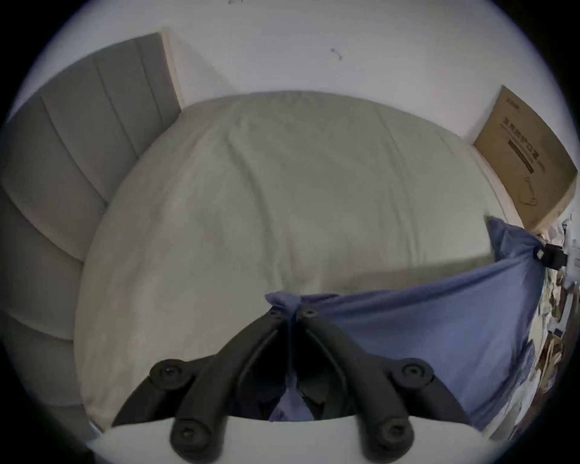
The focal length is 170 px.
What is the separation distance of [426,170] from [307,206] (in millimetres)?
298

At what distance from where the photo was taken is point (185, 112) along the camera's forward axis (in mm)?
453

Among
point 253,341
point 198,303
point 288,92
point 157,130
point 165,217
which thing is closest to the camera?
point 253,341

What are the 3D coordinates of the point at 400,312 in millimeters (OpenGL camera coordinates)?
(125, -90, -156)

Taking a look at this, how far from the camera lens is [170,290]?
0.551 ft

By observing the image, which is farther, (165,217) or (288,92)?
(288,92)

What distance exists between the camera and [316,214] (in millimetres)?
219

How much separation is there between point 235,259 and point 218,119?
1.334 feet

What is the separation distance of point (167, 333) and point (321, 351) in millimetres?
186

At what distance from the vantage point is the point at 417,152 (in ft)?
1.042

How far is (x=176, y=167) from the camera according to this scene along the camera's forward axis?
10.87 inches

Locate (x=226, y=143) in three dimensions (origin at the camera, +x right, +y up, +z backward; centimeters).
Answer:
(-13.1, 18.4, -30.6)

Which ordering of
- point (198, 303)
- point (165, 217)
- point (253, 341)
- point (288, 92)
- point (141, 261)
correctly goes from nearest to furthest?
point (253, 341)
point (198, 303)
point (141, 261)
point (165, 217)
point (288, 92)

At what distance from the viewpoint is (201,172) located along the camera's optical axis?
26.2 cm

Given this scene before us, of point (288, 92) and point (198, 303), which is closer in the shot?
point (198, 303)

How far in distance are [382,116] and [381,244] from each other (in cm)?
47.0

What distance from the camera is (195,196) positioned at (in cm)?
23.6

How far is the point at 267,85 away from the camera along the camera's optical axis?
18.91 inches

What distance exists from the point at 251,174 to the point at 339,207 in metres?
0.144

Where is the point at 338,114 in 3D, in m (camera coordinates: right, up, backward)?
(0.130, 0.322, -0.384)

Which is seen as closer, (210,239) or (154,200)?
(210,239)

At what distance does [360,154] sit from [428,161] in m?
0.204

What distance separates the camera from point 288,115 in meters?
0.369
